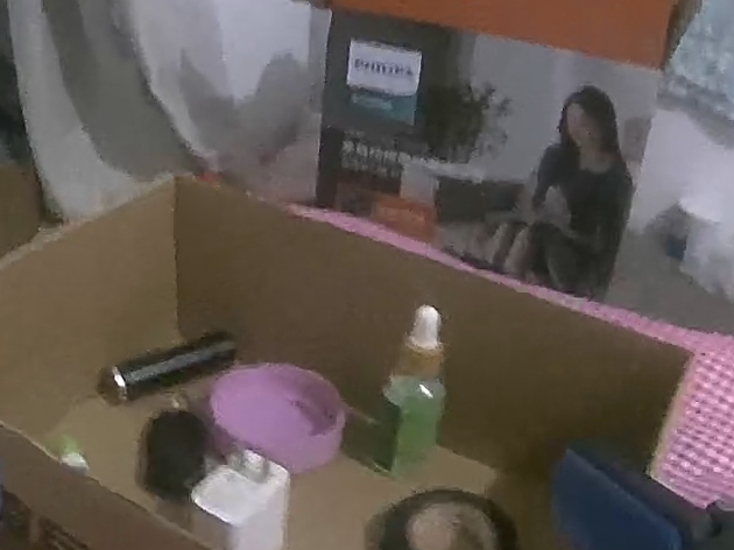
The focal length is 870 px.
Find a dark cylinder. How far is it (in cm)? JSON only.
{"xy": [167, 361], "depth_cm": 48.4}
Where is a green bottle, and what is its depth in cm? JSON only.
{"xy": [409, 409], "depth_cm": 41.5}
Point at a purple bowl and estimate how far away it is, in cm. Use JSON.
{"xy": [282, 415], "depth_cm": 46.8}
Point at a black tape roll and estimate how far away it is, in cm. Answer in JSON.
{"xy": [451, 549], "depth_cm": 39.5}
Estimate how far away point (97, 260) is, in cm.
45.4
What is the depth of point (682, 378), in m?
0.345
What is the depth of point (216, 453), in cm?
44.2
